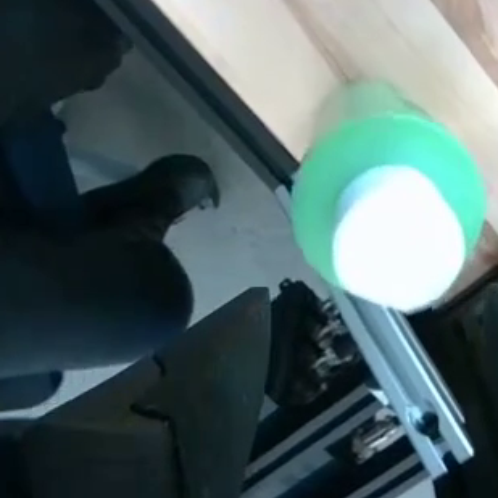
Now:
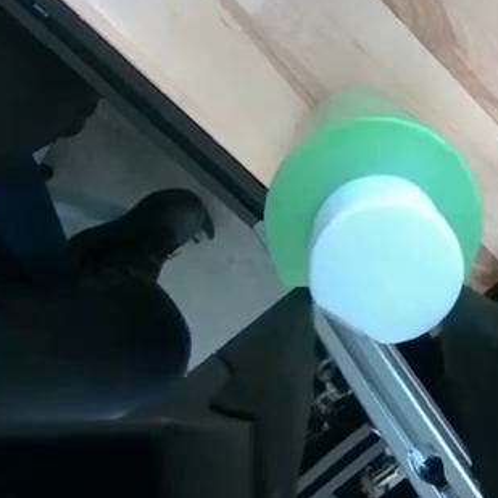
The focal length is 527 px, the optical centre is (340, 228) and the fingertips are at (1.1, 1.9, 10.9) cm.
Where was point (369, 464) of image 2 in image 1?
[361, 427]
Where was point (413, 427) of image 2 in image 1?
[413, 385]
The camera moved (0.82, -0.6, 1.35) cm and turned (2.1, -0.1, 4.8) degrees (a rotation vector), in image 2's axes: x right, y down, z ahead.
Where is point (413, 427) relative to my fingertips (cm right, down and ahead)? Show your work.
In image 1: (413, 385)
Lens distortion: small
Corrected for the turn = (413, 385) rotated by (-2.1, 0.1, -4.8) degrees = (429, 399)
Shift in y = 399 - 427 = -28 px
Pixels from centre = 399 - 228 = 171 px
Depth = (focal length * move down - pixels from centre * move ahead) / shift = (527 * (-0.6) - 171 * 1.35) / (-28) = (-316.2 - 230.85) / (-28) = -547.05 / (-28) = 19.5 cm
Right of the camera = (x - centre x) * depth / focal length = (413 - 340) * 19.5 / 527 = 2.7 cm
Down from the camera = (y - centre y) * depth / focal length = (427 - 228) * 19.5 / 527 = 7.4 cm
Offset = (right, down, depth) - fingertips = (2.7, 7.4, 19.5) - (1.1, 1.9, 10.9) = (1.6, 5.5, 8.6) cm
Would the fingertips close on that exact spot? no
